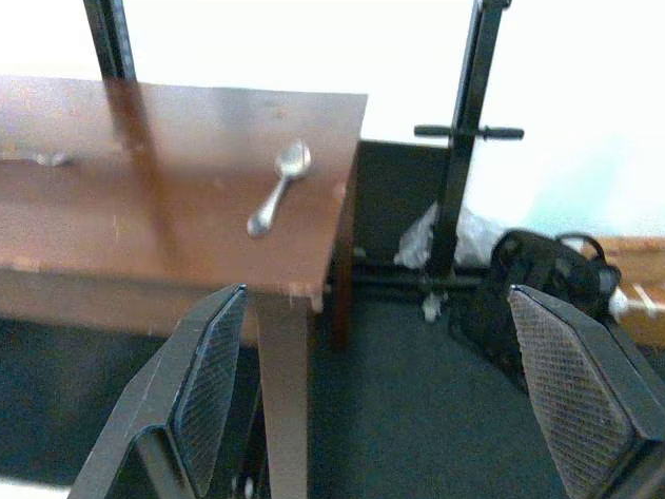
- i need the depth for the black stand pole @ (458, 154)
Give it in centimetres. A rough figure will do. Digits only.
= 101
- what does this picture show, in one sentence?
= It's a wrist-camera style view of a brown table with a spoon on it, with open gripper fingers in the foreground and dark poles and clutter behind.
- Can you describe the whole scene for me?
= A brown wooden table with a metal spoon near its edge fills the left side, and another silvery utensil-like item sits further left. Behind and to the right are dark upright poles, some clear plastic and a black bag-like item, against a bright white background. Two dark textured gripper fingers show at the bottom, and the image is a bit blurry.
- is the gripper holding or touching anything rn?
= No, the fingers are open with nothing between them.
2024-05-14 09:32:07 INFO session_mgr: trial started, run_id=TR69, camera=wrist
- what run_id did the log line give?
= The run_id is TR69.
